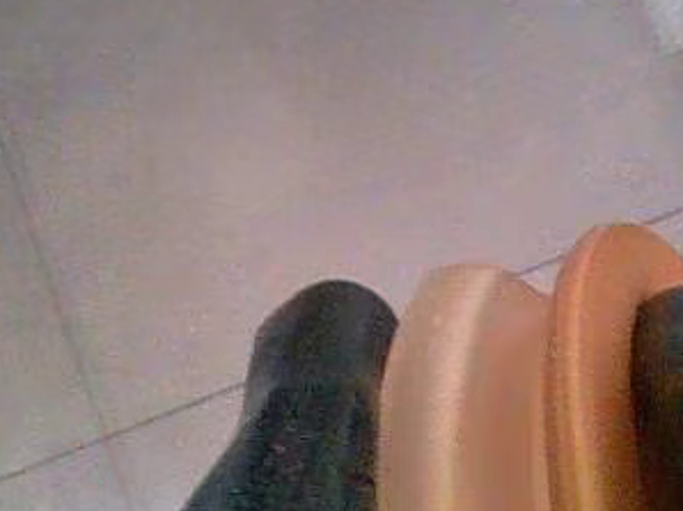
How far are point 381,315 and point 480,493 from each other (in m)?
0.028

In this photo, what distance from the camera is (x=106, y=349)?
79.5 centimetres

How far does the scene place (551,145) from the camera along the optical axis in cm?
67.5

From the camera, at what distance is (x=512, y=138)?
0.684 meters

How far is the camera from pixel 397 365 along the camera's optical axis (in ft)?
0.311

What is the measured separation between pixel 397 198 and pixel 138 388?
0.890 feet

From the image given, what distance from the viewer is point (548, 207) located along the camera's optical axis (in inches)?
26.59

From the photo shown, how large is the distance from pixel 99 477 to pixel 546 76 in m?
0.492

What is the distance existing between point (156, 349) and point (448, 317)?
2.304ft

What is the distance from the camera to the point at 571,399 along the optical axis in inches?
3.23

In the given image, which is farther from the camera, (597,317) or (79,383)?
(79,383)

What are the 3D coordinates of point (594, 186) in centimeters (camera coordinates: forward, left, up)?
(66.5, -18.6, 5.0)

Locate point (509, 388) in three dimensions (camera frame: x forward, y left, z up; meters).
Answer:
(0.092, -0.017, -0.014)

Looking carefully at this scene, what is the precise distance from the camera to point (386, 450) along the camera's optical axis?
85mm

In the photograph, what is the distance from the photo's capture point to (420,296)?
110 mm

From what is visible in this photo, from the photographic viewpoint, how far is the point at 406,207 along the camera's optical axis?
0.710 meters

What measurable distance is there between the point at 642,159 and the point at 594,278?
589mm

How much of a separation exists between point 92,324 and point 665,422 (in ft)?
2.503

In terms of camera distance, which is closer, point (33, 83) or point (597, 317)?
point (597, 317)

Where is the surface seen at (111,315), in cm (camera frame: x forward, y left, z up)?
(79.5, 19.1, -5.1)
